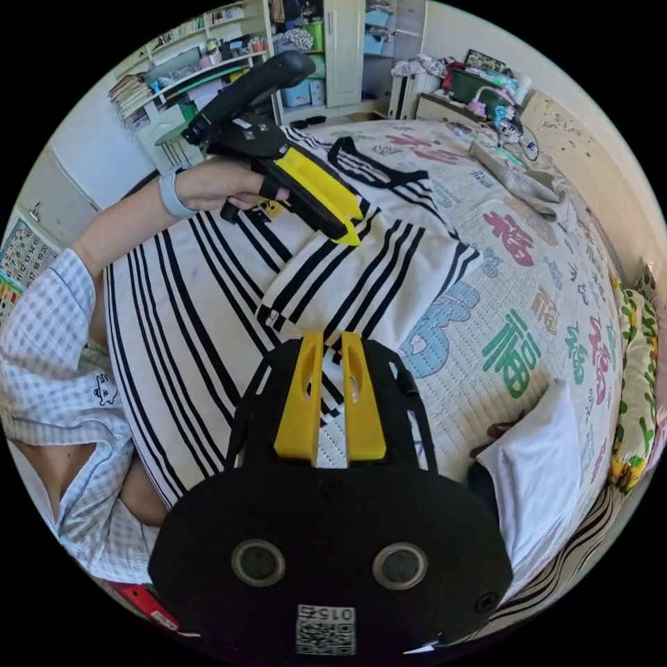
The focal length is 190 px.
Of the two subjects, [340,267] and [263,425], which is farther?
[340,267]

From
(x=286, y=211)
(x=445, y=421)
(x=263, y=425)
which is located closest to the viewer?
(x=263, y=425)

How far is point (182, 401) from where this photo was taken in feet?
0.611

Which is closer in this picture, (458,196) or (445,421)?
(445,421)

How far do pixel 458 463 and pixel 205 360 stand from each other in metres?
0.312

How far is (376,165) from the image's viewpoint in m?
0.265

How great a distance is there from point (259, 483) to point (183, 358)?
22.8 centimetres

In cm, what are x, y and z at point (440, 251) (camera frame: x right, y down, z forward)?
(12.9, -10.8, 20.5)

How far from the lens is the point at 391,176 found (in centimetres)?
25.5

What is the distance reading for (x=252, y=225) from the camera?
0.796ft

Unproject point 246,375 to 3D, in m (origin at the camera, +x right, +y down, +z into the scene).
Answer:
(-0.093, 0.038, 0.194)

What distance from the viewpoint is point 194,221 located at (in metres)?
0.255

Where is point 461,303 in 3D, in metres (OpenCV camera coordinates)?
(0.161, -0.045, 0.214)

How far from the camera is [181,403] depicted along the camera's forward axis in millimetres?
186

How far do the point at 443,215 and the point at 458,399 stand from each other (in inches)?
11.19

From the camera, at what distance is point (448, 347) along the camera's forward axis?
199 mm

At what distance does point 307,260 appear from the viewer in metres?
0.214

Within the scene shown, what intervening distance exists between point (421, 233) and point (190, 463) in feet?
1.355

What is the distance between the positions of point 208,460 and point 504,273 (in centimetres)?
48.2

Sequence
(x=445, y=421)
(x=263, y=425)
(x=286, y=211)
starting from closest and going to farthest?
(x=263, y=425) → (x=445, y=421) → (x=286, y=211)

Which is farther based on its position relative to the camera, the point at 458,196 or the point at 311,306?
the point at 458,196

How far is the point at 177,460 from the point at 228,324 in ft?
0.623

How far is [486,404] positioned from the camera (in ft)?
0.590
